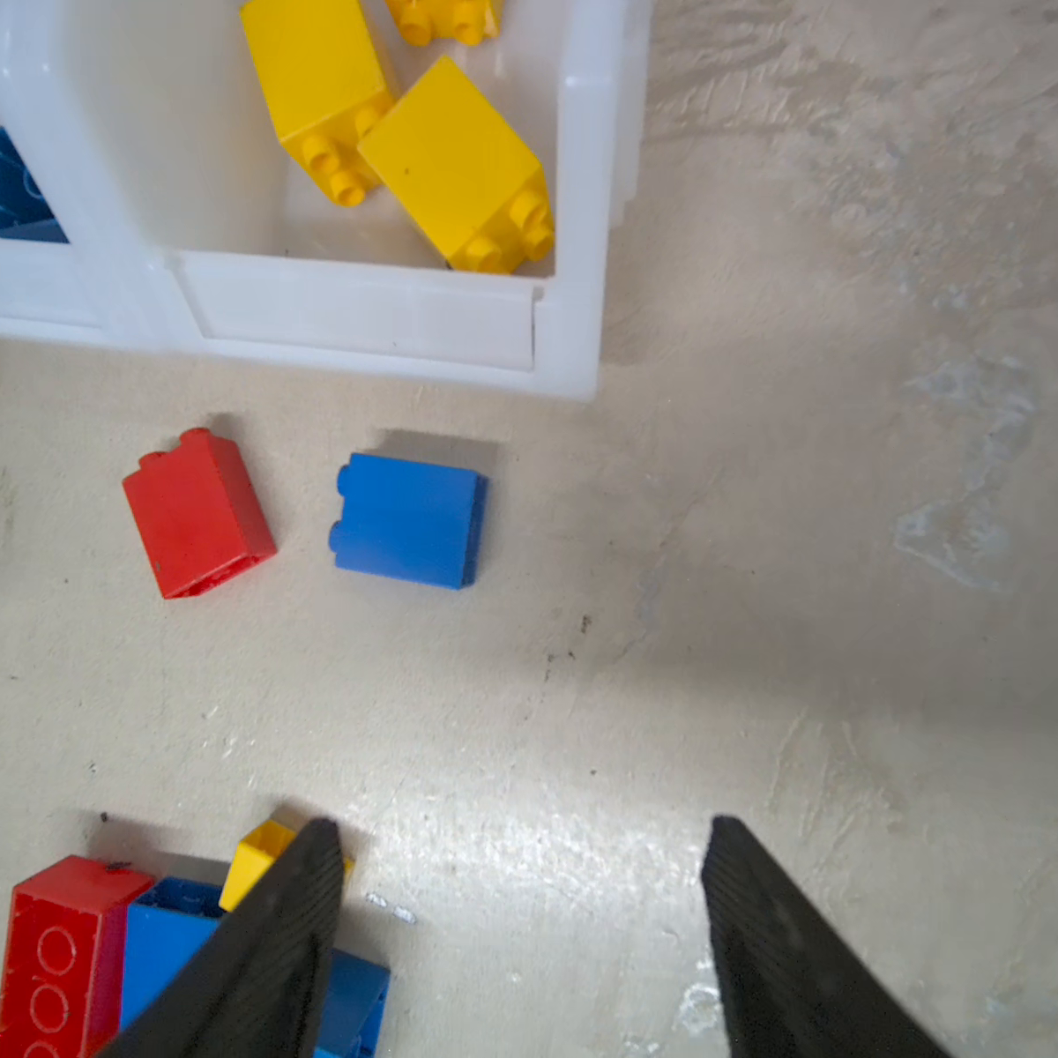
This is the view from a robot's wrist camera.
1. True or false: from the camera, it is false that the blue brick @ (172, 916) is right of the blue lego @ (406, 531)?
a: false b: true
b
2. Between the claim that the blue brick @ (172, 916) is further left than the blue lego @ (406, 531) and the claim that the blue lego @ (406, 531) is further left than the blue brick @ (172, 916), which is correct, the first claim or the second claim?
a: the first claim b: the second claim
a
